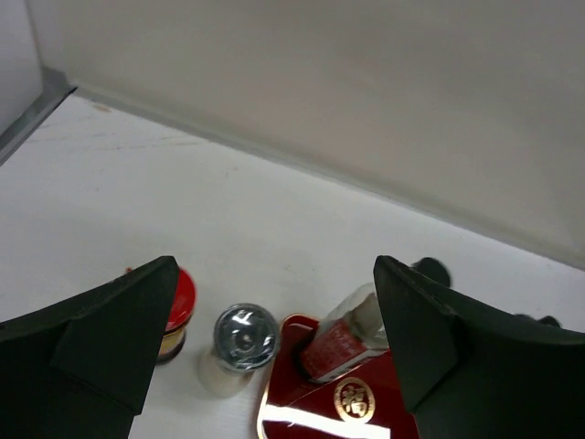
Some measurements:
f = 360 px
Prompt: Which is at less depth: the point at (528, 153) or the shaker seen at (239, 341)?
Response: the shaker seen at (239, 341)

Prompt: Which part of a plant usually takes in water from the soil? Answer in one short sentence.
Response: The roots usually take in water from the soil.

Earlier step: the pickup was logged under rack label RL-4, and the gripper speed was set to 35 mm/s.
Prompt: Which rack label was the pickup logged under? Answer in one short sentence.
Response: The pickup was logged under rack label RL-4.

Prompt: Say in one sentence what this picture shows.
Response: Two dark gripper fingers reach over several small containers and a shiny red item with a gold emblem, with a pale wall behind.

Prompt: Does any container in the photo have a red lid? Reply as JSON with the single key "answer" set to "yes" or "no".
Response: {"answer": "yes"}

Prompt: distance camera the point at (468, 241)
I need it in centimetres. Round it.
Response: about 69 cm

Prompt: Please report the distance between the lens and the point at (79, 125). I need it in centimetres. Round it.
Response: about 56 cm

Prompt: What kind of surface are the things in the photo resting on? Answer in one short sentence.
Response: They are on a plain white surface.

